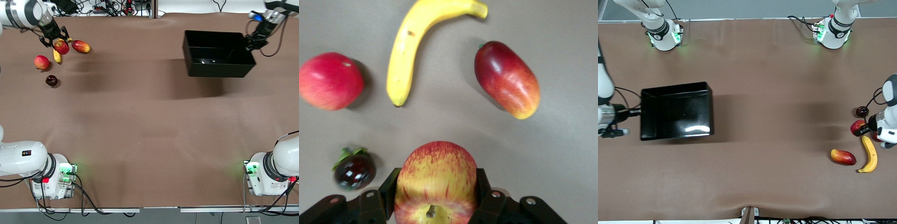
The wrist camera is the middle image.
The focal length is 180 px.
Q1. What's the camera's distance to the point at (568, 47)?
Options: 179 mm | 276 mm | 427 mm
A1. 276 mm

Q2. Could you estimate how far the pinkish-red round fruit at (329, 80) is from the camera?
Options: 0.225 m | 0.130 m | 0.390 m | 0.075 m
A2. 0.225 m

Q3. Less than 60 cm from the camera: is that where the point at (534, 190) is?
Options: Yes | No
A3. Yes

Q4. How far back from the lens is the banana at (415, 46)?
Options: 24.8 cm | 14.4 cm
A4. 24.8 cm

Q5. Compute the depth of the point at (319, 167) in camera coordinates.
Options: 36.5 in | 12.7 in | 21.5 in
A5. 12.7 in

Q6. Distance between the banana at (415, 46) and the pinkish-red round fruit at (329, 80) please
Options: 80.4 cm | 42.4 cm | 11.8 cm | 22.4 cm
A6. 11.8 cm

